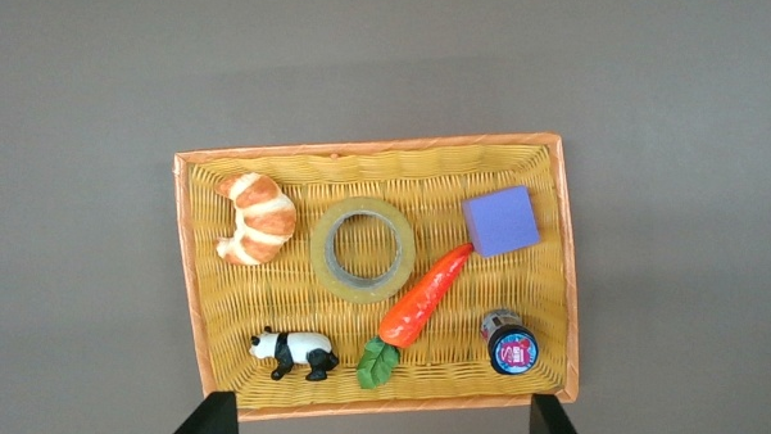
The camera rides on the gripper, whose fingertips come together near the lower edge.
Q: Would you say the tape at pixel column 364, row 248 is less than 26 cm from the gripper's fingertips?
A: no
